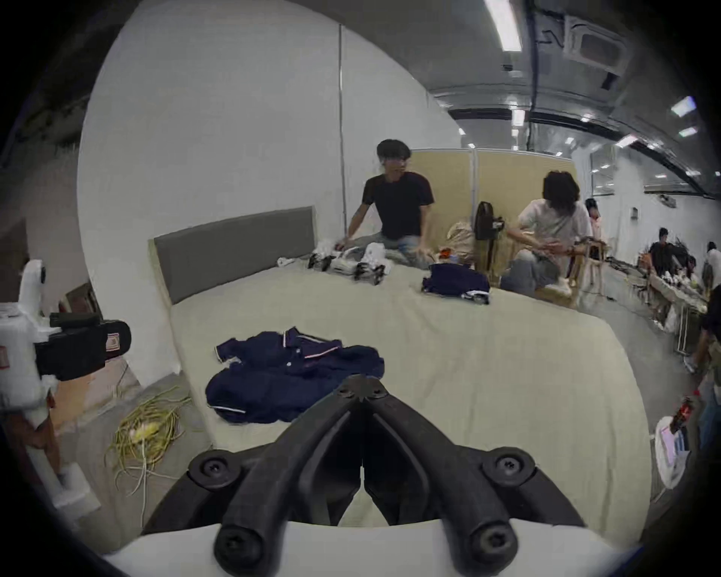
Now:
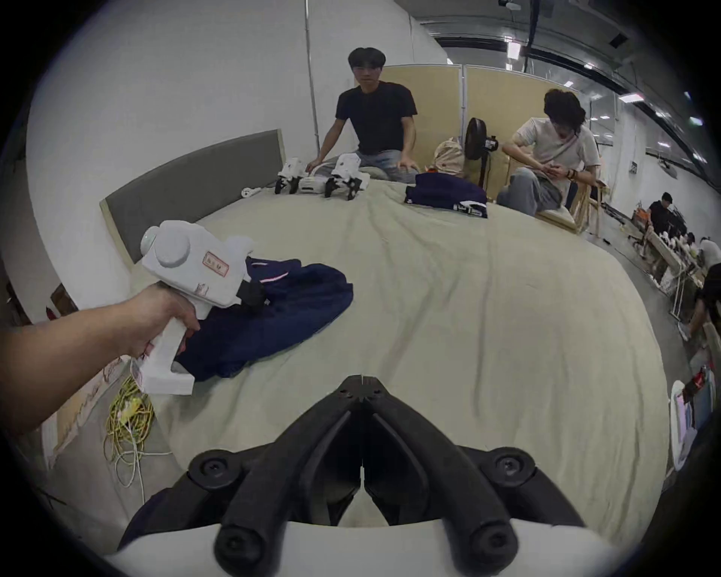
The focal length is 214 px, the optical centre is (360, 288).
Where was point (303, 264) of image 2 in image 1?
[344, 344]
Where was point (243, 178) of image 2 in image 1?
[279, 248]
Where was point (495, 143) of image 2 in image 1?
[501, 224]
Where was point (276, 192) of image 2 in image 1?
[309, 266]
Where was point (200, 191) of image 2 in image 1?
[241, 253]
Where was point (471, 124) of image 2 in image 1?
[480, 208]
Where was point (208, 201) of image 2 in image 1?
[247, 264]
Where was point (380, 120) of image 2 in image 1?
[402, 207]
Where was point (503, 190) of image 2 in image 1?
[505, 274]
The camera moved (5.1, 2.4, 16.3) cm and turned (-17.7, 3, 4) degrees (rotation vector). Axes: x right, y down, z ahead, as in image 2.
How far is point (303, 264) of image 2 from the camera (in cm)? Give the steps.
Same point in image 1: (344, 344)
Lens distortion: small
Corrected for the turn = (344, 344) rotated by (17.7, -3, -4) degrees = (335, 278)
Disparity in x = 335 − 303 = 32 px
Pixels from centre = 335 − 360 = -25 px
Depth = (focal length × move right − pixels from centre × move ahead) ÷ disparity = (214 × 5.1 − (-25) × 16.3) ÷ 32 = (1091.4 − (-407.5)) ÷ 32 = 1498.9 ÷ 32 = 46.8 cm
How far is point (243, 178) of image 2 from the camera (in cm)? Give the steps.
Same point in image 1: (279, 248)
Lens distortion: too large to triangulate
Depth ≈ 107.6 cm
